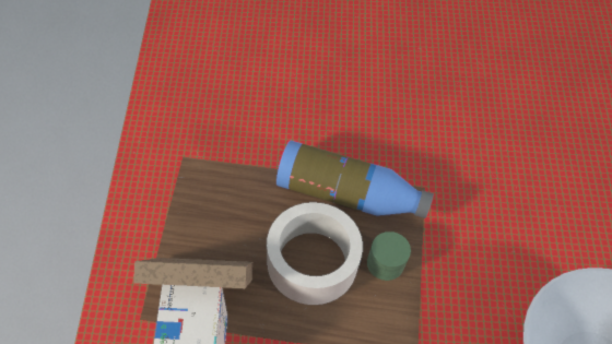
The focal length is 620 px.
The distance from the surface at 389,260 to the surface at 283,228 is 12 centimeters.
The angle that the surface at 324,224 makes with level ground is 90 deg.
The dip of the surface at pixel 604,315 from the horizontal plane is 38 deg.
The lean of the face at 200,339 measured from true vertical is 90 deg.
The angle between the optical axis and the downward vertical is 33 deg.
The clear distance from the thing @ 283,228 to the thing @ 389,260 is 1 centimeter.
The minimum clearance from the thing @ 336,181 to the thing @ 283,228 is 2 centimeters.
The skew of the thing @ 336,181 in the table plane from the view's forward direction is 76 deg.
